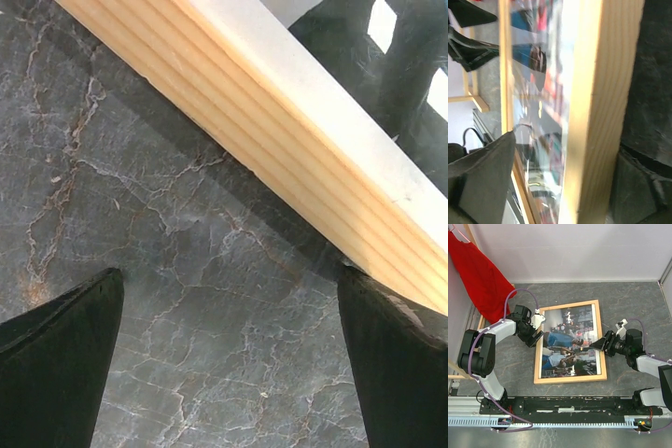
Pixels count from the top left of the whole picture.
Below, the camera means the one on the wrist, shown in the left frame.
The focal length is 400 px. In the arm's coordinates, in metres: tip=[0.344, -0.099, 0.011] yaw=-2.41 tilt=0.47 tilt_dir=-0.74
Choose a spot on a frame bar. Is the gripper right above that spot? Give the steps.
Frame bar: at (281, 122)
Going straight down, the gripper lands at: (228, 272)
Error right in the image ≈ 0.017 m
Error up in the image ≈ 0.058 m
Image right, in the arm's axes = (cos(yaw), sin(yaw)) = (cos(-2.41), sin(-2.41)) = (-0.744, -0.668)
Image up, in the arm's axes = (-sin(yaw), cos(yaw)) = (0.668, -0.744)
Move = error right × image right + error up × image up = 0.017 × (-0.744, -0.668) + 0.058 × (0.668, -0.744) = (0.026, -0.055) m
Target = tip + move = (0.344, -0.099) + (0.026, -0.055) = (0.370, -0.154) m
Length of the move = √(0.026² + (-0.055)²) = 0.061 m
Lined up (within 0.02 m)? 0.061 ≥ 0.02, so no
